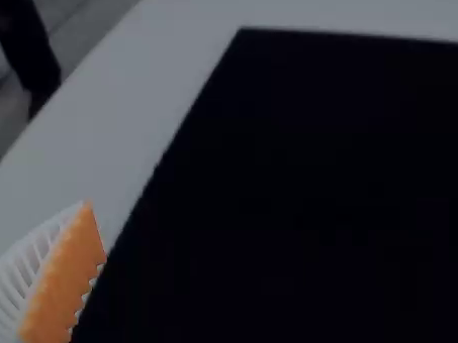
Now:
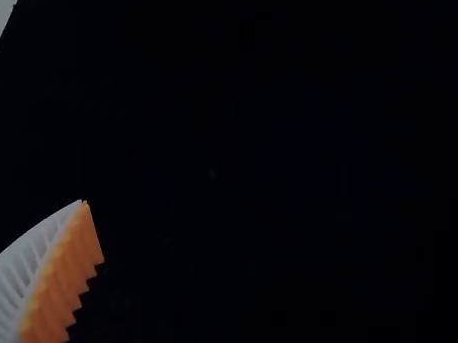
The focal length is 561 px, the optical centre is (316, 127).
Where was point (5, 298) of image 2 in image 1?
on the gripper
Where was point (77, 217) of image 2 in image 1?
on the gripper
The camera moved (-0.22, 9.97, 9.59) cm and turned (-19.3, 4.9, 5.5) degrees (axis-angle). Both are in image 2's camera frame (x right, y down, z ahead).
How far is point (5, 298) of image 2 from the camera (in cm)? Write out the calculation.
In image 1: it moves with the camera, so can't triangulate
Depth by eye ≈ 8.6 cm
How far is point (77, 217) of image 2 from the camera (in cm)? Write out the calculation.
In image 1: it moves with the camera, so can't triangulate
Depth by eye ≈ 11.4 cm
